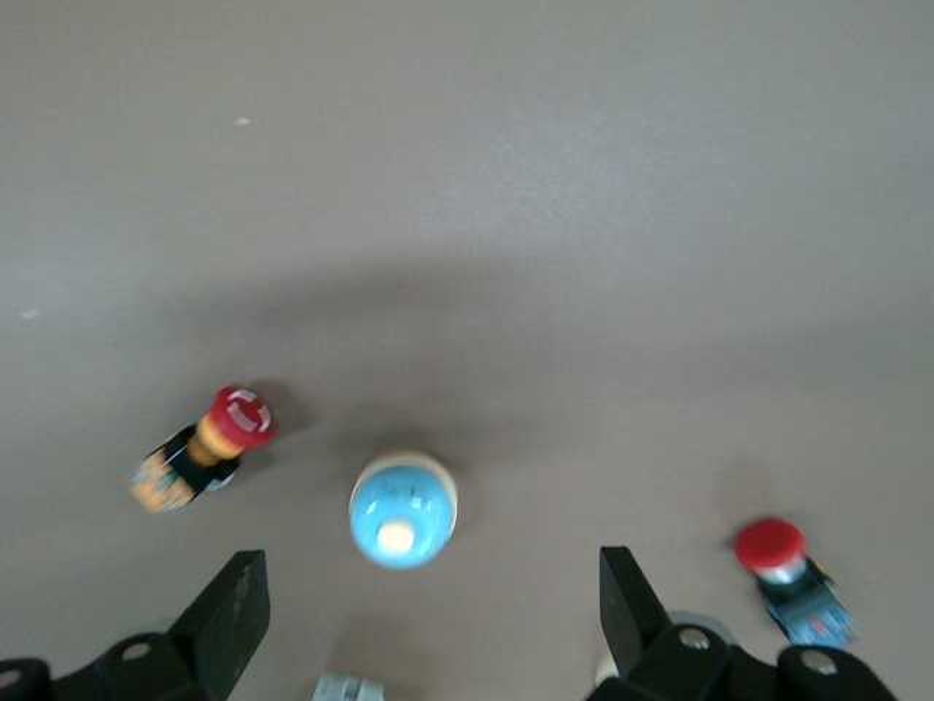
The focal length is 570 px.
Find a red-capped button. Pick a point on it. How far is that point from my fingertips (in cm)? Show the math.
Where the fingertips would meet: pixel (433, 558), depth ≈ 16.4 cm
Red-capped button: pixel (241, 415), depth ≈ 31.0 cm
Ahead = object depth − fingertip depth = 31.0 − 16.4 = 14.6 cm
Right of the fingertips ≈ -11.5 cm
Down from the fingertips ≈ -2.5 cm
Distance = √(ahead² + right² + down²) = √(14.6² + (-11.5)² + (-2.5)²) = 18.8 cm
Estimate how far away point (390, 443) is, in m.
0.341
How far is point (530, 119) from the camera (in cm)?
30.3
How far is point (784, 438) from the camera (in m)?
0.337
